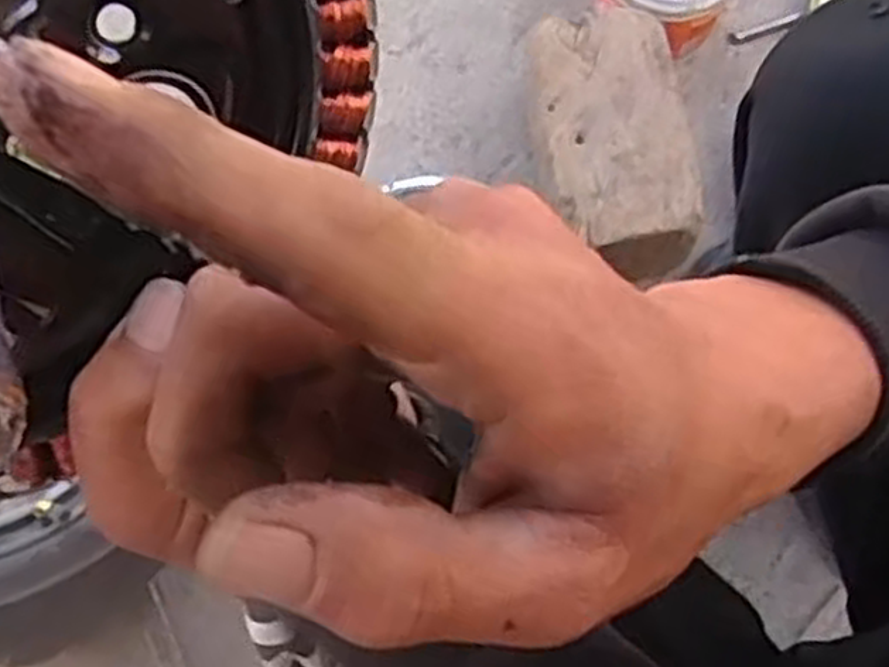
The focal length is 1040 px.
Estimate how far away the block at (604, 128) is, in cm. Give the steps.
Opposite edges: (584, 11), (647, 284)
Physical size ≈ 21.9 cm
Size in pixels = √((647 − 584)² + (284 − 11)²) = 280 px
Depth = focal length × physical size / size in pixels = 1040 × 21.9 / 280 = 81.3 cm
